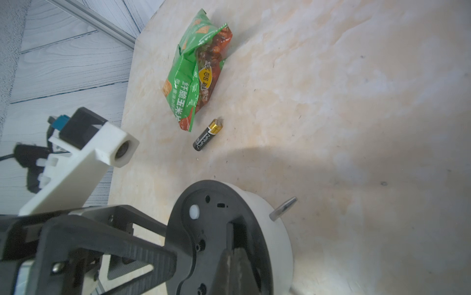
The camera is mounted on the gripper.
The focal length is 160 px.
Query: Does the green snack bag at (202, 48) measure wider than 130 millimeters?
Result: no
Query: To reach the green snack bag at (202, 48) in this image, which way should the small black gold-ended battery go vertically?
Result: up
